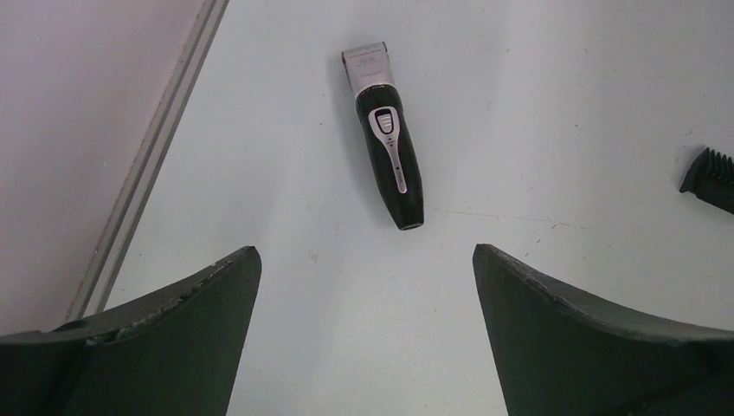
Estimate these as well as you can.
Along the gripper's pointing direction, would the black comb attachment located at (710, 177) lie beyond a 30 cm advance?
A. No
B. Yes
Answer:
A. No
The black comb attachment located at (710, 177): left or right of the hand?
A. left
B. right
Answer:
B. right
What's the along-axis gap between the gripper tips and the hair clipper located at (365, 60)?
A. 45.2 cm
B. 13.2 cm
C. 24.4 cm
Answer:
C. 24.4 cm
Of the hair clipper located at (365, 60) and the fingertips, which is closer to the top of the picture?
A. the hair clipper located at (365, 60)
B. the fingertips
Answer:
A. the hair clipper located at (365, 60)
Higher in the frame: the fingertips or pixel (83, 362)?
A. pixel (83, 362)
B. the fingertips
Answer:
B. the fingertips
